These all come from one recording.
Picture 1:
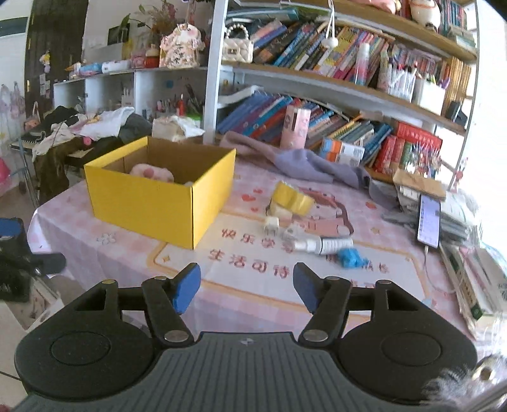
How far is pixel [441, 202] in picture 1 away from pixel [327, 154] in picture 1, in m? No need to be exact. 0.41 meters.
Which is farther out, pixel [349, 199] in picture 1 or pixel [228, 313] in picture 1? Pixel [349, 199] in picture 1.
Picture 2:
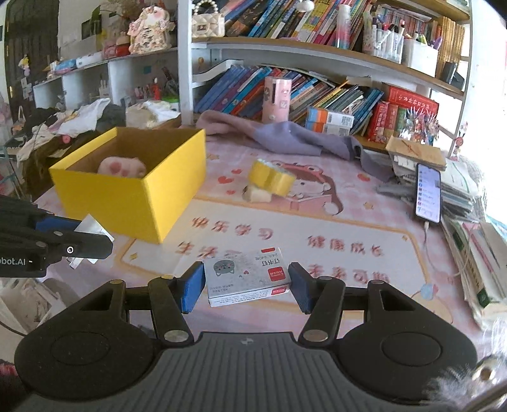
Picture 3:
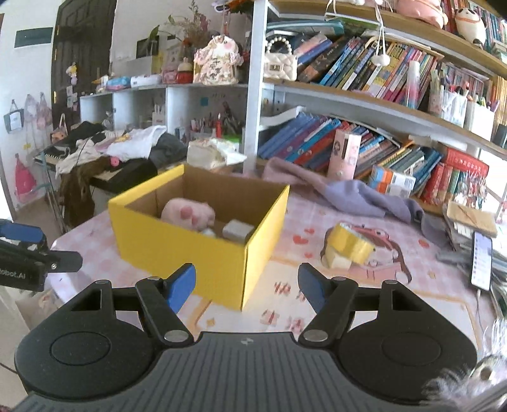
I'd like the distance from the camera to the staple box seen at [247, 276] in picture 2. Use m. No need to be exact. 0.13 meters.
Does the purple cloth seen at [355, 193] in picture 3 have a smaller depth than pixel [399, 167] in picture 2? No.
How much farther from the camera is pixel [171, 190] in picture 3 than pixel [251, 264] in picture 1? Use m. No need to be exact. 0.10 meters.
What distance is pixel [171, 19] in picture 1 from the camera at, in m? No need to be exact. 0.75 meters.
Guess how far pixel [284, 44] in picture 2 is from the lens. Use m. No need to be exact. 0.57 meters.
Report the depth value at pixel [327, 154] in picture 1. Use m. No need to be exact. 0.75 meters.
